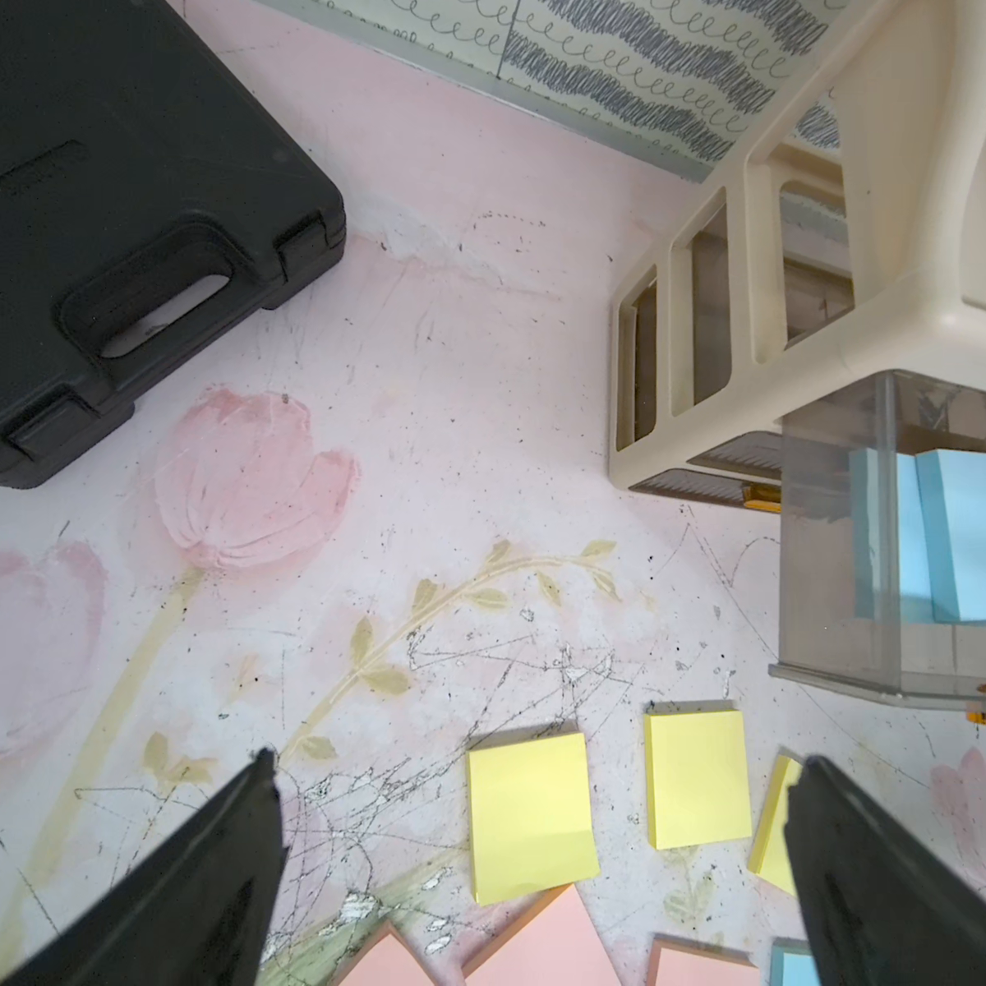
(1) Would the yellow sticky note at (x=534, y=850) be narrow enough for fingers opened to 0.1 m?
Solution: yes
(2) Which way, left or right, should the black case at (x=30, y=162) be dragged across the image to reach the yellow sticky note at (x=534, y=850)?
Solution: right
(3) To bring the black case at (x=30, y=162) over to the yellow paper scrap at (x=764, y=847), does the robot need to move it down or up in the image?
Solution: down
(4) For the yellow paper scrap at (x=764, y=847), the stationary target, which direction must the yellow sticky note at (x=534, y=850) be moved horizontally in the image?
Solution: right
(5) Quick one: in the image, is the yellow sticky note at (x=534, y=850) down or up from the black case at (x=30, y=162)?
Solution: down
